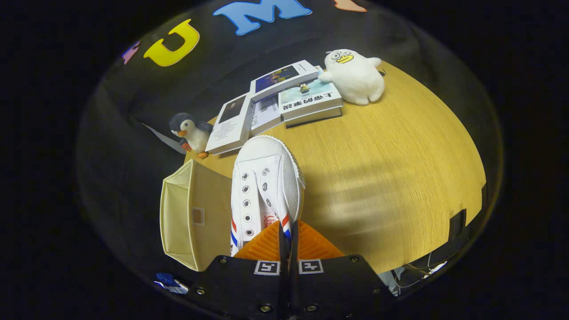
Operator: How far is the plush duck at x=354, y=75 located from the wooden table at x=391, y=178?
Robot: About 29.3 cm apart.
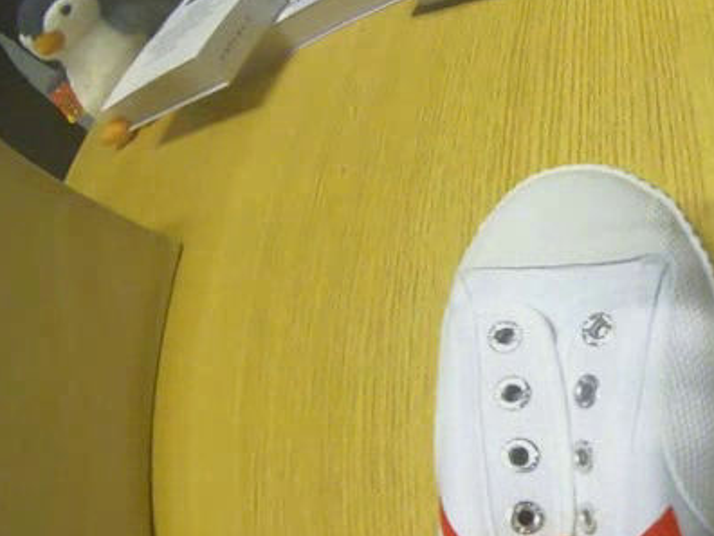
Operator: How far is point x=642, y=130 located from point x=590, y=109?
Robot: About 3.0 cm apart.
